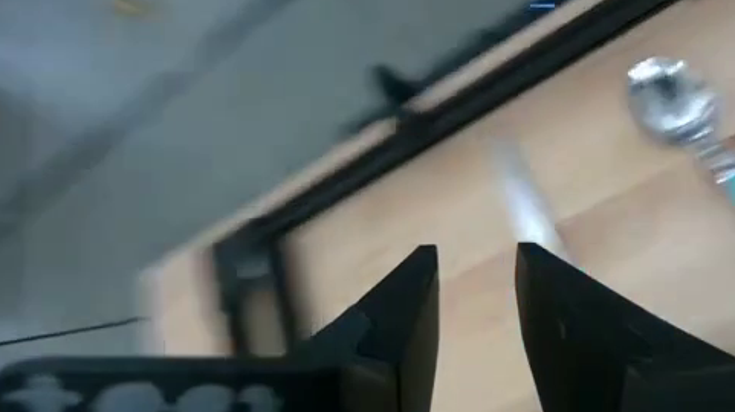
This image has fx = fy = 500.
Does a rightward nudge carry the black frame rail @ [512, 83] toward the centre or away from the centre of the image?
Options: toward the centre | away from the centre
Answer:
away from the centre
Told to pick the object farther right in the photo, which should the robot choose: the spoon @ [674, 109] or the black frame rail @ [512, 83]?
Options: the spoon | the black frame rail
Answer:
the spoon
